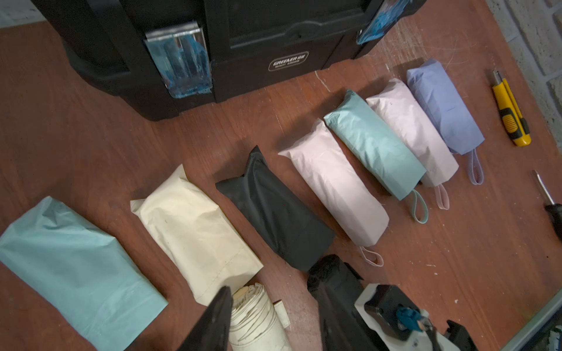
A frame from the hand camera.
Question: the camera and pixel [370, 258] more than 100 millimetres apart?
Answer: Yes.

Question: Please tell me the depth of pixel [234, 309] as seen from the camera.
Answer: 225 millimetres.

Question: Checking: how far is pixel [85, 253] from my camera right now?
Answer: 223 millimetres.

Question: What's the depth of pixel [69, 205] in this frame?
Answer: 242 millimetres.

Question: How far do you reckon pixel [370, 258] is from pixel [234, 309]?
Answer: 215 millimetres.

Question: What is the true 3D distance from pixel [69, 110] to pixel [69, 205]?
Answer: 118 millimetres.

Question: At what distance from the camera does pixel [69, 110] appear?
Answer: 258 millimetres.

